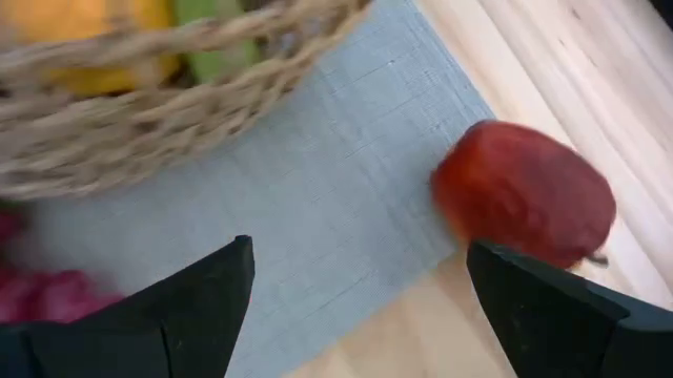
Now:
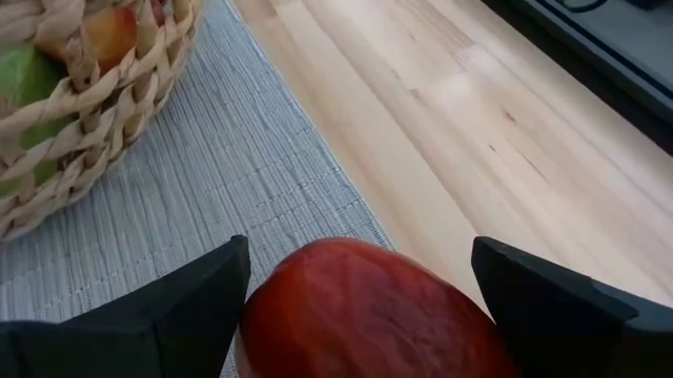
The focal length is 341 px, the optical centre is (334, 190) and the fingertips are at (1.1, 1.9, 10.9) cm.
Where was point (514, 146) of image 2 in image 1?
[577, 41]
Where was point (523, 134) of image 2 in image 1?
[583, 30]
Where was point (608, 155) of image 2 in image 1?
[641, 51]
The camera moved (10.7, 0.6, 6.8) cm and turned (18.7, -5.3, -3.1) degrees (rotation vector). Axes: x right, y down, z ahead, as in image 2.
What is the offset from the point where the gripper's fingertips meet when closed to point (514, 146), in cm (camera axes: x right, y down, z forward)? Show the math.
Match in image 1: (577, 41)
Lens distortion: small
Corrected for the turn = (577, 41) rotated by (-18.7, 5.3, 3.1) degrees = (611, 169)
Parallax in x = 611 - 514 = 97 px
Pixels from centre = 611 - 334 = 277 px
Depth = (focal length · move right - pixels from centre · move ahead) / parallax = (341 · 10.7 - 277 · 6.8) / 97 = (3648.7 - 1883.6) / 97 = 1765.1 / 97 = 18.2 cm
Right of the camera = (x - centre x) · depth / focal length = (514 - 334) · 18.2 / 341 = 9.6 cm
Down from the camera = (y - centre y) · depth / focal length = (146 - 190) · 18.2 / 341 = -2.3 cm
From the fingertips = (right, down, depth) - fingertips = (9.6, -2.3, 18.2) - (1.1, 1.9, 10.9) = (8.5, -4.2, 7.3) cm
Between the fingers? no
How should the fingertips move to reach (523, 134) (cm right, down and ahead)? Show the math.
Match in image 1: (583, 30)
Lens distortion: small
Corrected for the turn = (583, 30) rotated by (-18.7, 5.3, 3.1) degrees = (615, 159)
Parallax in x = 615 - 523 = 92 px
Pixels from centre = 615 - 334 = 281 px
Depth = (focal length · move right - pixels from centre · move ahead) / parallax = (341 · 10.7 - 281 · 6.8) / 92 = (3648.7 - 1910.8) / 92 = 1737.9 / 92 = 18.9 cm
Right of the camera = (x - centre x) · depth / focal length = (523 - 334) · 18.9 / 341 = 10.5 cm
Down from the camera = (y - centre y) · depth / focal length = (134 - 190) · 18.9 / 341 = -3.1 cm
From the fingertips = (right, down, depth) - fingertips = (10.5, -3.1, 18.9) - (1.1, 1.9, 10.9) = (9.4, -5.0, 8.0) cm
Between the fingers? no
